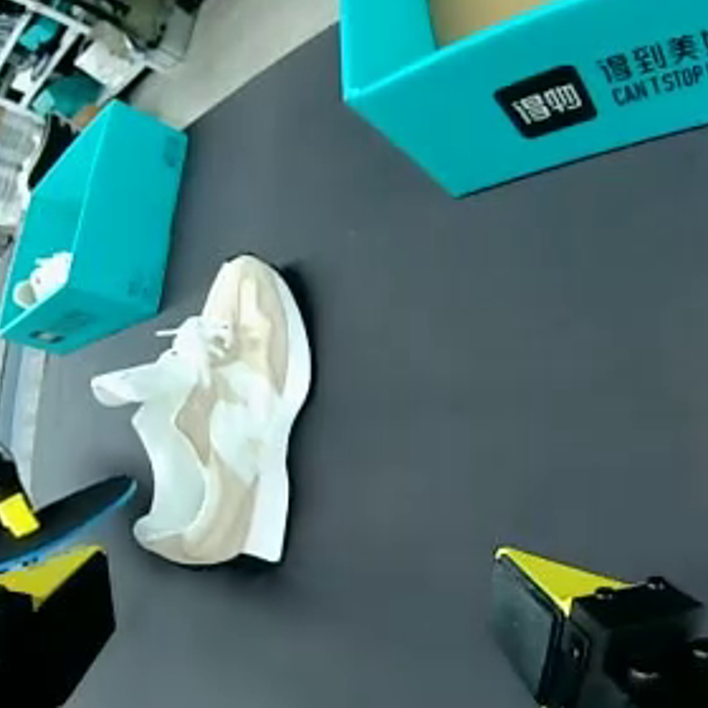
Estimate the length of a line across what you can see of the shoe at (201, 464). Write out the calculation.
Physical size ≈ 21.3 cm
Edge pixels: (201, 312), (201, 562)
Size in the image = 562 - 312 = 250 px
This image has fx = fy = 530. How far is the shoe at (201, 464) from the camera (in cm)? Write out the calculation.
Depth = focal length × physical size / size in the image = 530 × 21.3 / 250 = 45.2 cm
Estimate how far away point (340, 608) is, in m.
0.394
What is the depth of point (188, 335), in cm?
44.7
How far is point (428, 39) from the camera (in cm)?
42.7
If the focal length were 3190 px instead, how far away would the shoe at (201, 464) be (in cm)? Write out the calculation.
Depth = focal length × physical size / size in the image = 3190 × 21.3 / 250 = 271.8 cm
